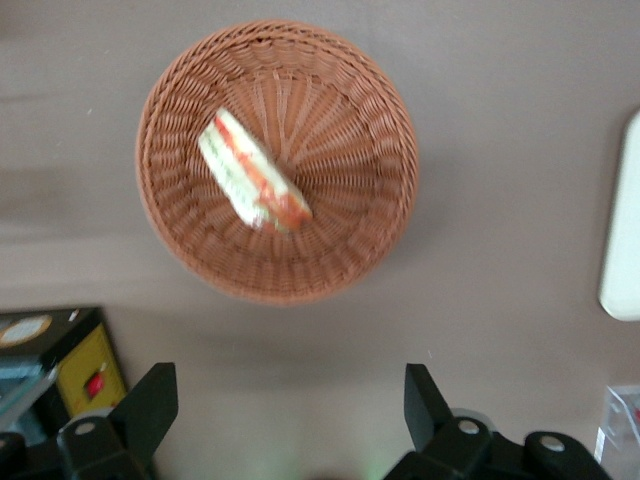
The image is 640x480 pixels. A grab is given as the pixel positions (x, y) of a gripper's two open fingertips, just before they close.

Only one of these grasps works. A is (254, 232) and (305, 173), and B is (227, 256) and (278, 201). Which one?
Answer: A

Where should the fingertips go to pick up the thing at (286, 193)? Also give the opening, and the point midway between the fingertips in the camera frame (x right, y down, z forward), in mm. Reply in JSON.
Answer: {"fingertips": [[250, 233], [293, 154]], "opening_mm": 87, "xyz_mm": [-48, -46, 360]}

